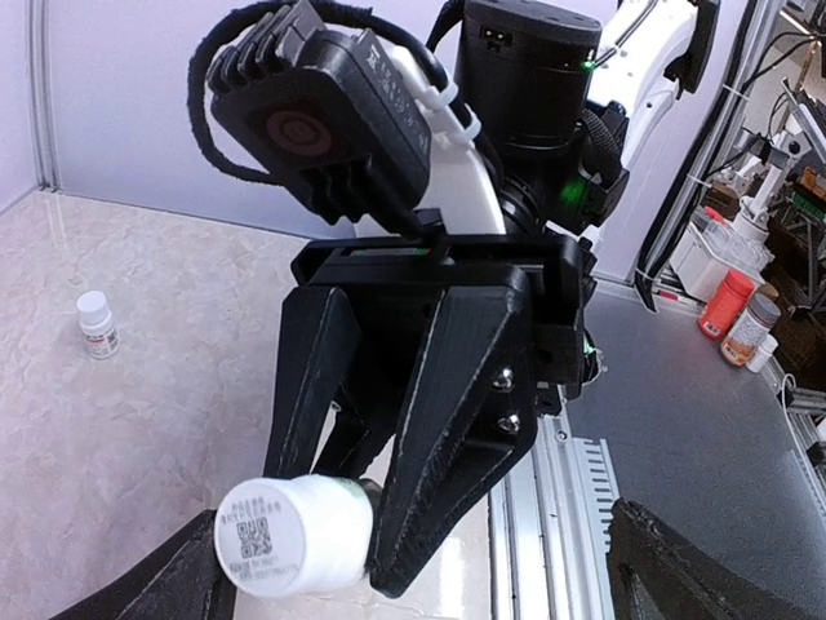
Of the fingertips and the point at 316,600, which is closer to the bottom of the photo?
The point at 316,600.

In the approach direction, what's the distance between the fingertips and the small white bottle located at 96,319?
Around 23.3 centimeters.

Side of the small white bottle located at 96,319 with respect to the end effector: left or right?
Left.

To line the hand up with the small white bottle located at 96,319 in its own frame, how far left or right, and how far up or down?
Left: 27.7 centimeters and down: 6.5 centimeters.

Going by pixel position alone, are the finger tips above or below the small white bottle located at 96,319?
Below.

